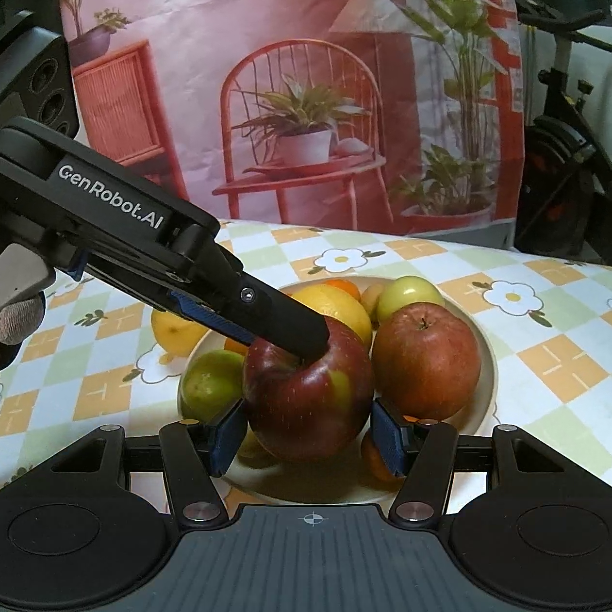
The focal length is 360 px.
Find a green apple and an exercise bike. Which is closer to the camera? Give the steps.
Green apple: pixel (405, 290), depth ≈ 22.8 cm
Exercise bike: pixel (577, 212), depth ≈ 87.6 cm
Compare the depths: 22.8 < 87.6
Closer: green apple
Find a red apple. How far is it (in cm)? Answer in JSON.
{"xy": [305, 411], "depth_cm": 12.3}
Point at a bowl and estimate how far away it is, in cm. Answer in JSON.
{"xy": [340, 479], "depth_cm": 17.3}
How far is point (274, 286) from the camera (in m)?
0.35
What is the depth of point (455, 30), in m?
0.70
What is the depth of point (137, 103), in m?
0.67
